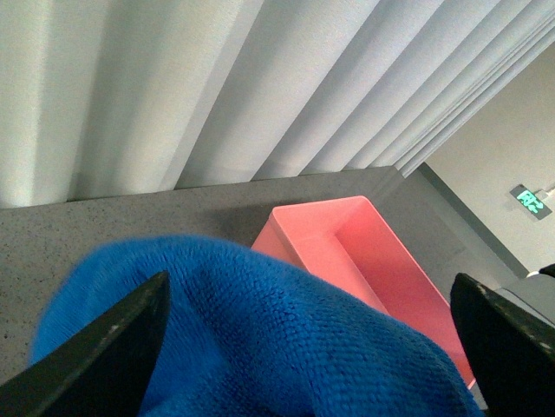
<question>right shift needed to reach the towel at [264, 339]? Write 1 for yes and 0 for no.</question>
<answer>0</answer>
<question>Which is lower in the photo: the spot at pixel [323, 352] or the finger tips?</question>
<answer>the spot at pixel [323, 352]</answer>
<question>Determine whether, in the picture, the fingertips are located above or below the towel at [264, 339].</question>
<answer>above</answer>
